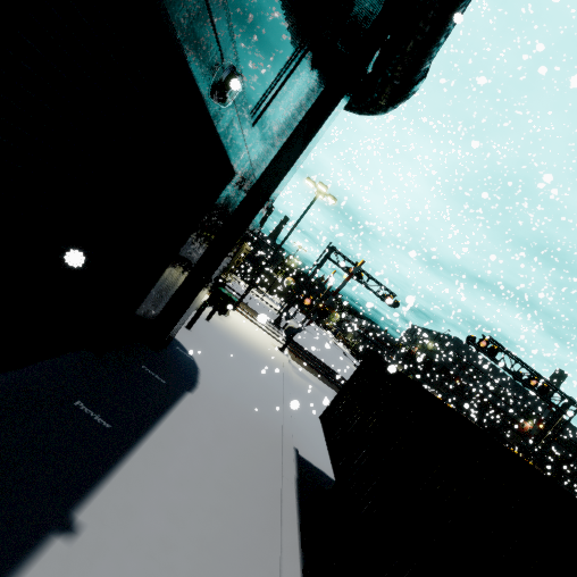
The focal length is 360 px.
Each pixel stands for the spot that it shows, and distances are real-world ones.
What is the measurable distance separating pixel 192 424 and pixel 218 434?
0.65 meters

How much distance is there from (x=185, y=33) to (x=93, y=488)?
493cm

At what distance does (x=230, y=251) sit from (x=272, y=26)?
491 cm

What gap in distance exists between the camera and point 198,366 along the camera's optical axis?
33.4 ft

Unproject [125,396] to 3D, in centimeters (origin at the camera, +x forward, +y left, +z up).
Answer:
(632, 291, -195)

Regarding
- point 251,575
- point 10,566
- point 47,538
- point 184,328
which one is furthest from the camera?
point 184,328

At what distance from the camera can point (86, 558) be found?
10.9ft

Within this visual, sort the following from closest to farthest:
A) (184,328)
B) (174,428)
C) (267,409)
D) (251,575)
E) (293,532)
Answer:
(251,575)
(293,532)
(174,428)
(267,409)
(184,328)

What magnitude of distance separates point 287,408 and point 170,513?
7941 mm

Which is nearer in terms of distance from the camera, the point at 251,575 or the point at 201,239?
the point at 251,575

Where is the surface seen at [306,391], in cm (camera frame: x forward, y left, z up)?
(1816, -88, -528)

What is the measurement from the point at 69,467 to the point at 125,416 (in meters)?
1.63

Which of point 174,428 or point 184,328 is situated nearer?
point 174,428

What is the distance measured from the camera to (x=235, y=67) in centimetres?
449

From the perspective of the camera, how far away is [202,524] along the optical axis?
15.6 ft

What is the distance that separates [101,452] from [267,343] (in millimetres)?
16824

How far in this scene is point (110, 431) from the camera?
5.25 metres

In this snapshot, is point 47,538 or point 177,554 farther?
point 177,554

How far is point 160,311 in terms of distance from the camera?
9.04 meters

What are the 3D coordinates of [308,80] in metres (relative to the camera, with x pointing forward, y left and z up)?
(7.61, -0.39, 4.16)

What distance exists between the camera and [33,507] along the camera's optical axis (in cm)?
344

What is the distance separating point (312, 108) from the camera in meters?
9.09

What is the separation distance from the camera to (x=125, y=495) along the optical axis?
14.2 ft
